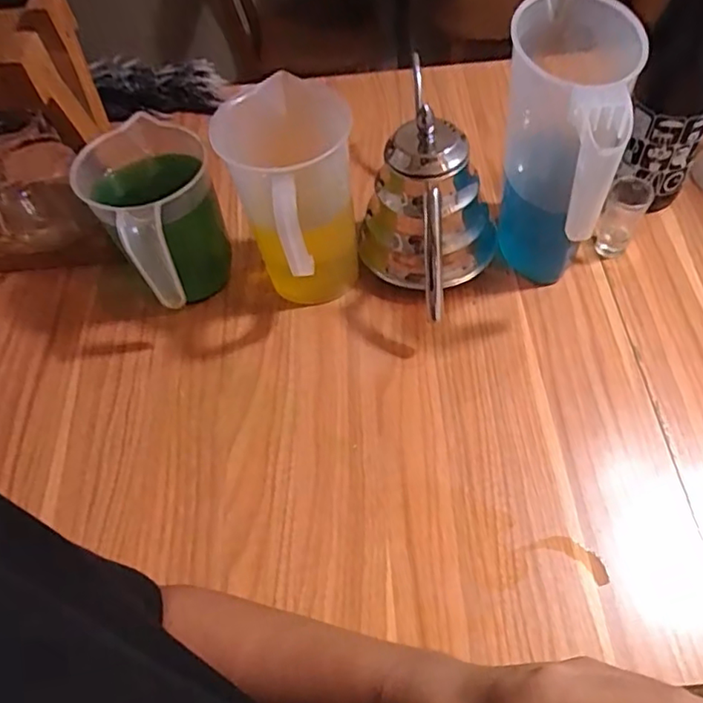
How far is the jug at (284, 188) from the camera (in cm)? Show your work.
Edge pixels: (257, 83), (348, 290)
Real size: about 21.1 cm
Size in pixels = sqrt((348 - 257)^2 + (290 - 83)^2) = 226 px
Focal length: about 590 px
Depth = focal length * real size / size in pixels = 590 * 21.1 / 226 = 55.1 cm
